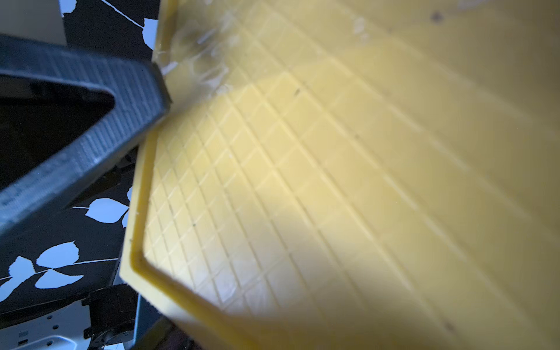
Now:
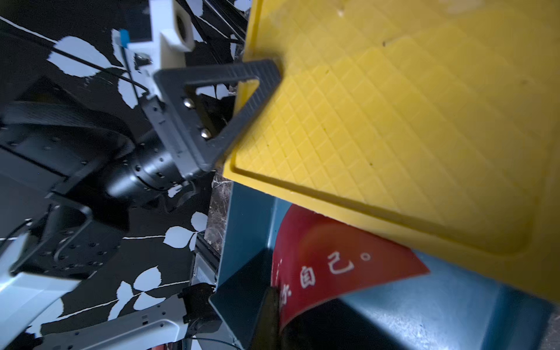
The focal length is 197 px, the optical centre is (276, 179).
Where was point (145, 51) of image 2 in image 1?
out of view
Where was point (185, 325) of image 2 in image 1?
[87, 340]
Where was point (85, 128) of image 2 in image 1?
moved
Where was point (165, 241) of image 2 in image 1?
[89, 213]
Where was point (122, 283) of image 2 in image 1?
[19, 258]
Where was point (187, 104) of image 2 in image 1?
moved
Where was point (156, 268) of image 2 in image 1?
[72, 243]
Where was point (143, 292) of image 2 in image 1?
[50, 269]
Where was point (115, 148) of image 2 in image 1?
moved
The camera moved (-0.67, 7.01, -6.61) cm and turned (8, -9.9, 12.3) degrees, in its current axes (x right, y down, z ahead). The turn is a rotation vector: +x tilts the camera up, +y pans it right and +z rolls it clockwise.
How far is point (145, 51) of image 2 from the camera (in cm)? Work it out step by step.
In image 1: out of view, so can't triangulate
Depth ≈ 15.7 cm
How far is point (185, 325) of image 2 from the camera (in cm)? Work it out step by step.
In image 1: (87, 340)
Lens distortion: small, but non-square pixels can throw off triangulation
Depth ≈ 36.7 cm
